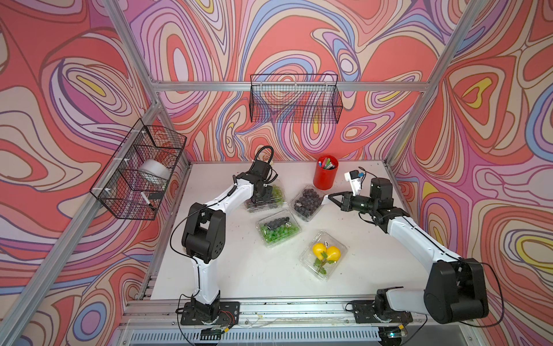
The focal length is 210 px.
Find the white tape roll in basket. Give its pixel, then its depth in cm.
(155, 168), 75.4 cm
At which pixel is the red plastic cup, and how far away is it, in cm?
(326, 169), 104.7 cm
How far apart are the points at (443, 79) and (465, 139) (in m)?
0.288
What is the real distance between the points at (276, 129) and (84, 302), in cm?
96.8
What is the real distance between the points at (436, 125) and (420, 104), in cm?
15.8
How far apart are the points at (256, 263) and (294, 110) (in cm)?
73.0
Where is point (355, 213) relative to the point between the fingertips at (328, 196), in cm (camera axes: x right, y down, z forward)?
8.3, 5.6, -6.7
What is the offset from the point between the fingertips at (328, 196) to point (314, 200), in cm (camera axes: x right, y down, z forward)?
-2.6, 2.9, 16.3
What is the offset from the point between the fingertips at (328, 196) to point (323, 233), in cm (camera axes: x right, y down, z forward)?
-0.8, 16.2, 6.3
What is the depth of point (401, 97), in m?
0.973
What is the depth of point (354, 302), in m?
0.769
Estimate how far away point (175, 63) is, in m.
0.852
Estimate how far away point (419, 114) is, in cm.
99.5
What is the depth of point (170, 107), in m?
0.996
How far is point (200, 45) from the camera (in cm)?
81.2
